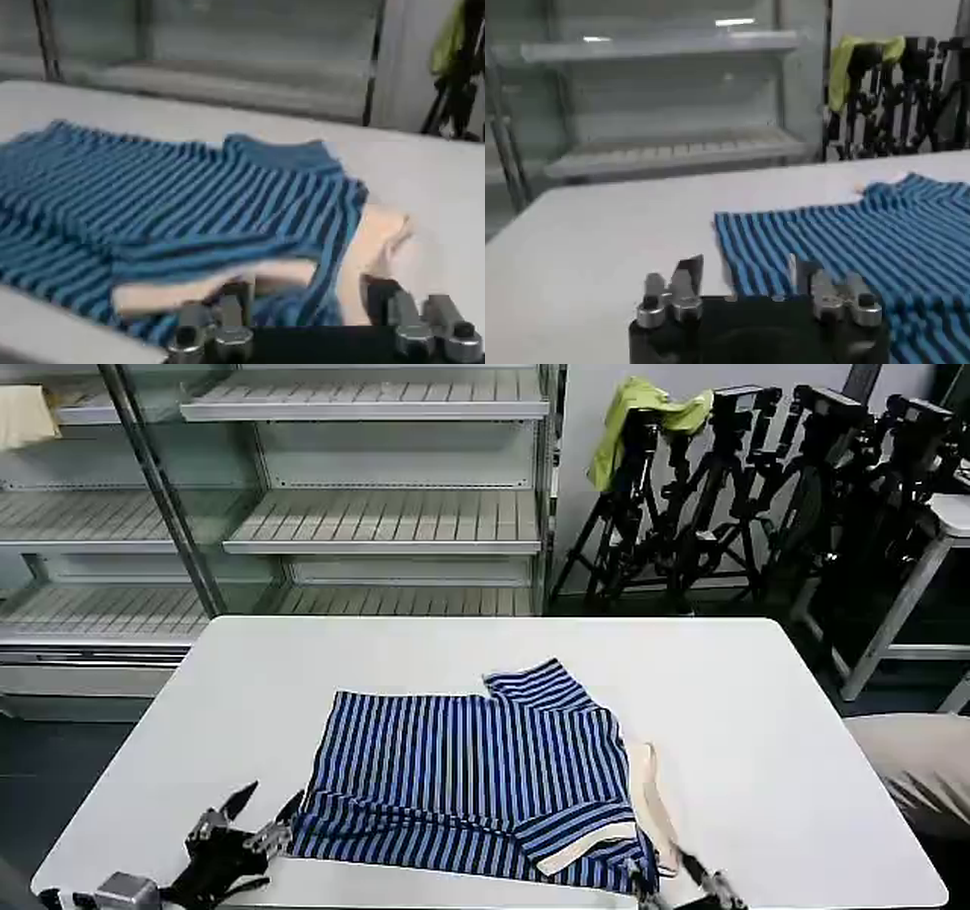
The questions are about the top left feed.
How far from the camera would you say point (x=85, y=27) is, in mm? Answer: It's about 1445 mm away.
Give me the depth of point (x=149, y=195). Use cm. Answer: Roughly 46 cm from the viewpoint.
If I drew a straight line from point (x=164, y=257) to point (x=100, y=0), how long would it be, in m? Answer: 1.37 m or so.
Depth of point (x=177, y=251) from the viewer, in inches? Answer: It's roughly 14 in from the lens.
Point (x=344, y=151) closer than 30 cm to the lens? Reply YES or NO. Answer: NO
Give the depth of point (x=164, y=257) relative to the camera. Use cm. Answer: About 35 cm.
